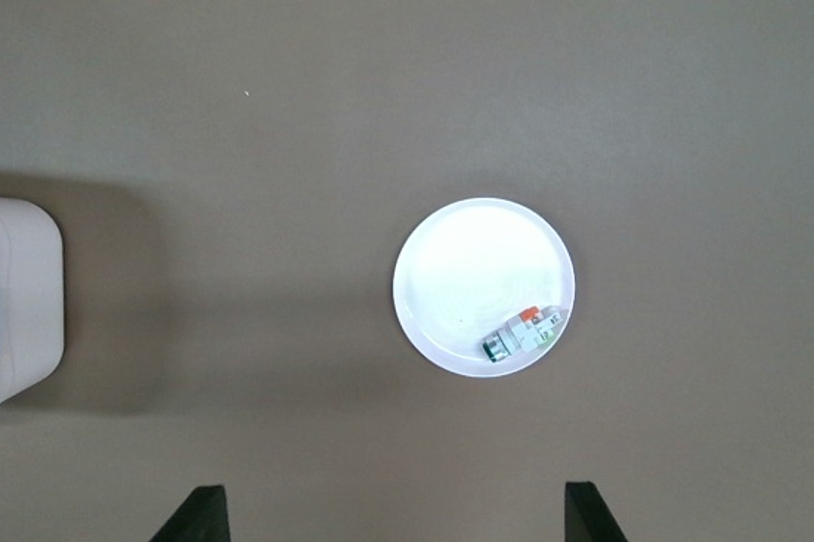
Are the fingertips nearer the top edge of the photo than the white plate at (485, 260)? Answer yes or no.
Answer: No
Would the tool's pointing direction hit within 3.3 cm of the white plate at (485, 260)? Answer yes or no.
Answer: No
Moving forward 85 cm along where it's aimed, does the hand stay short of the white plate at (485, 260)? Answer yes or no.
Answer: No
